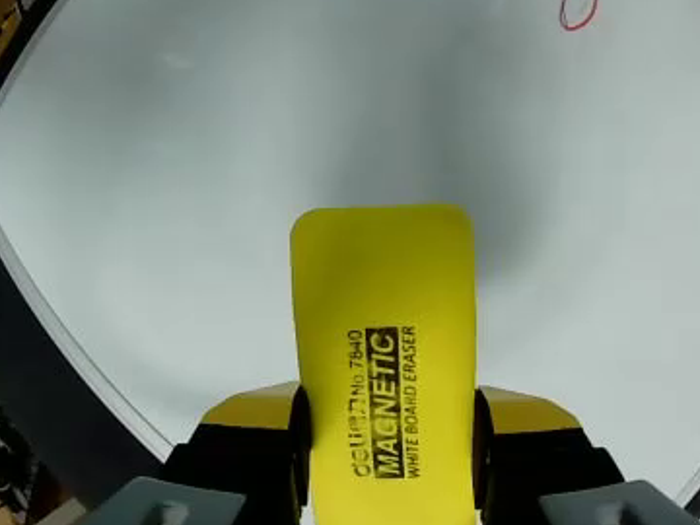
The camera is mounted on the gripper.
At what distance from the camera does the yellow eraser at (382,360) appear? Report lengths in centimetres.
9.6 cm

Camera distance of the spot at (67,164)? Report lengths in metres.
0.214 m

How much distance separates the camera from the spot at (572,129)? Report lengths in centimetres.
17.5 cm

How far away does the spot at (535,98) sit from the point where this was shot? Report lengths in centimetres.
17.7 cm

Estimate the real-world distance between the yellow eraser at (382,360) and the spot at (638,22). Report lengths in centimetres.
23.6 cm

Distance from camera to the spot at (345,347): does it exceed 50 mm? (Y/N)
Y

